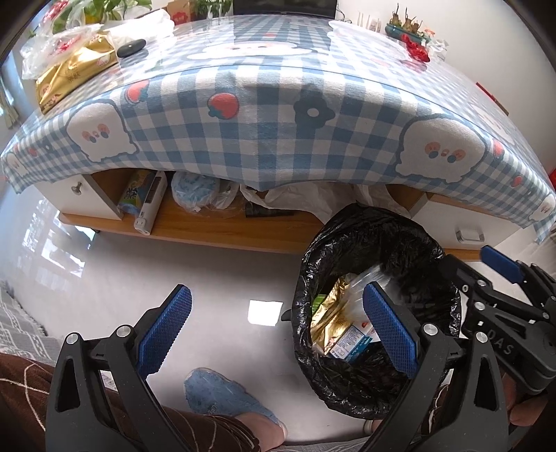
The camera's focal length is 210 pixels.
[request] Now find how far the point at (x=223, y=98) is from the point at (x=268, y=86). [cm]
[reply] 3.2 centimetres.
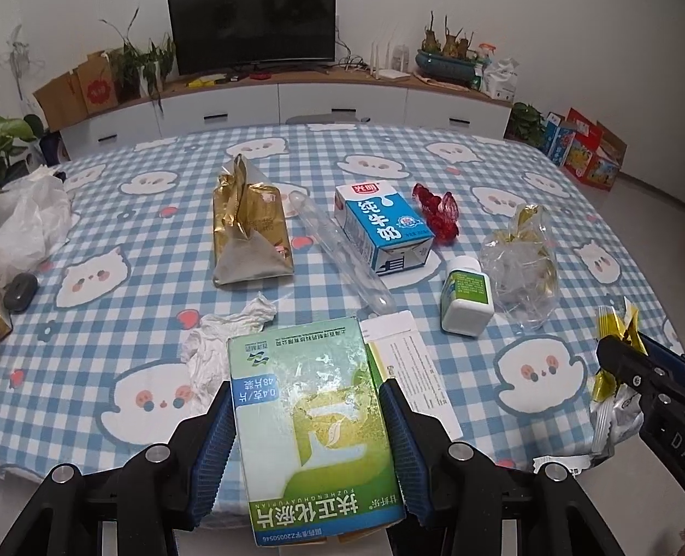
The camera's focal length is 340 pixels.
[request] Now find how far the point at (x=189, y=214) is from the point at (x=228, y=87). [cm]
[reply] 115.5 centimetres.
